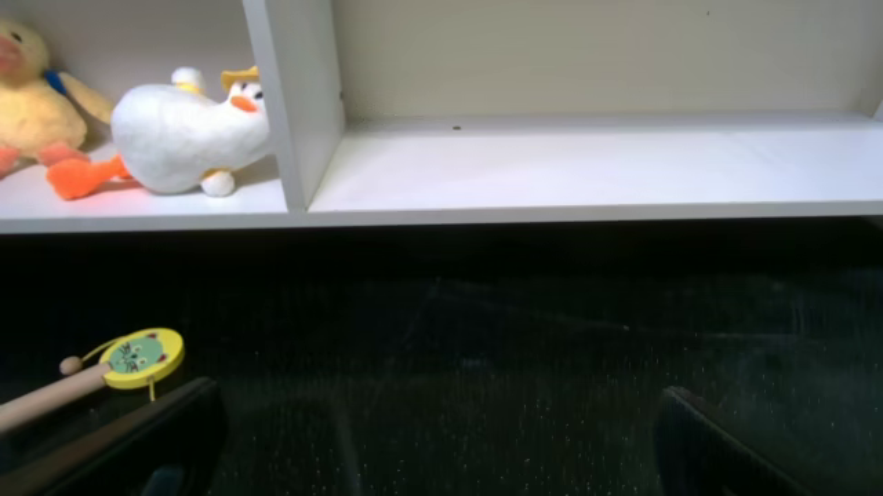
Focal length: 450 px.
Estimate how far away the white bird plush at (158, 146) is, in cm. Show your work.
True size ≈ 7.4 cm
Edges: (157, 86), (159, 192)
Size in the image = √((159 − 157)² + (192 − 86)²) = 106 px
Distance from the camera = focal length × true size / size in the image = 450 × 7.4 / 106 = 31.4 cm
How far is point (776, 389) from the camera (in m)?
0.279
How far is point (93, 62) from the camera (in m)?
0.417
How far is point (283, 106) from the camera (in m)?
0.286
